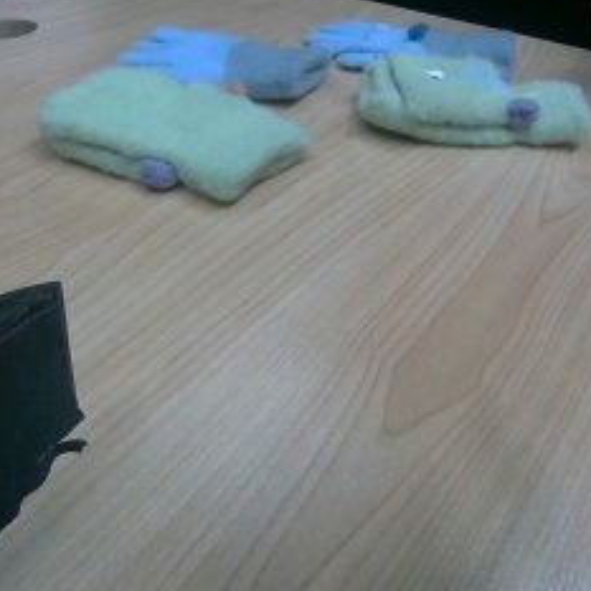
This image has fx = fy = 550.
1. Suppose the fluffy light-blue monster glove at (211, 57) and the green mitten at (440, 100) swapped positions. From the camera's view, which side of the fluffy light-blue monster glove would the green mitten sit on, right or left?
Left.
2. Which edge of the photo, right or left, is the green mitten nearer to?
Right.
3. Which direction, right or left, would you tug the fuzzy pale green cloth at (125, 120) to get it farther from the middle of the image?
Left.
4. Measuring x from the photo's centre, increasing to the left, is the fuzzy pale green cloth at (125, 120)'s horizontal error positive or negative?
Positive.
